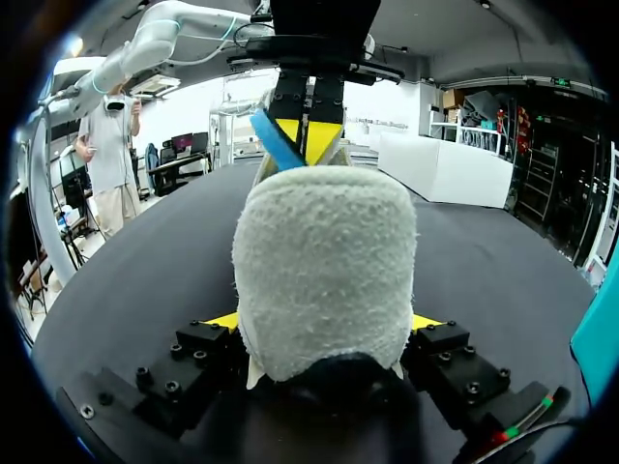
Is point (180, 297) in front of point (429, 258), as seen from the camera?
=> yes
Need to know if point (283, 67) is further from the camera than point (179, 102).
=> no
1100 millimeters — is point (472, 121) closer than that to the camera?
=> no
